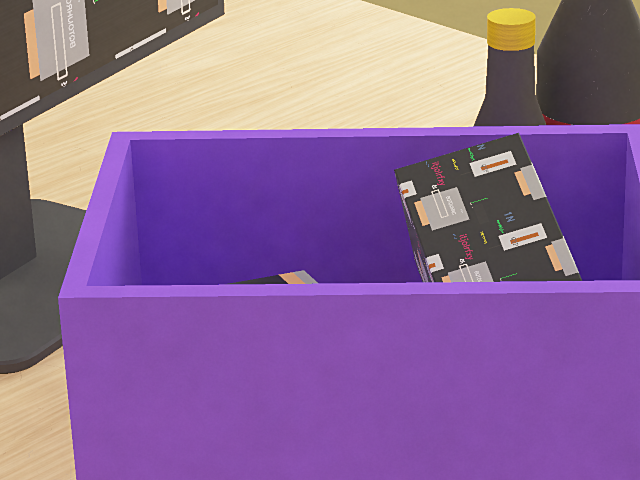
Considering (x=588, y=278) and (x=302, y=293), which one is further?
(x=588, y=278)

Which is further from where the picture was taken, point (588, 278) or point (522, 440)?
point (588, 278)

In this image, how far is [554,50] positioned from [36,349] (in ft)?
1.296

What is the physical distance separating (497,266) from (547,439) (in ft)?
0.291

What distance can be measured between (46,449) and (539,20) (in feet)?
10.507

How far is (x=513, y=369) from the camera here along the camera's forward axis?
97.6cm

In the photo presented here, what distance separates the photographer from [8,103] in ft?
4.591

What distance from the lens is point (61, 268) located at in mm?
1462

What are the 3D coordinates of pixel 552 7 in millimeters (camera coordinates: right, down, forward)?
(505, -505, 4412)

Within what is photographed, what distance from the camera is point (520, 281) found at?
39.28 inches

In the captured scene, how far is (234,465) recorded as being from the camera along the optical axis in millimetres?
1006

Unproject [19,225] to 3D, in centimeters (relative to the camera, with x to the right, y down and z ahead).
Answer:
(-21.5, -1.0, 145.5)

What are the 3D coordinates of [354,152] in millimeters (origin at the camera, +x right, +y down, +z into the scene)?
(19, -49, 1134)

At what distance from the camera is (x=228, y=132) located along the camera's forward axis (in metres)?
1.141

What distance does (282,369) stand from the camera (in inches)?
38.61

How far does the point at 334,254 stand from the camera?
1.163 metres

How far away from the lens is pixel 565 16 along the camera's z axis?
1.302 meters

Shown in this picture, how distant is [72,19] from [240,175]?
1.137 ft

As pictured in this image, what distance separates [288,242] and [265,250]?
0.014 meters

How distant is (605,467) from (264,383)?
0.568 feet
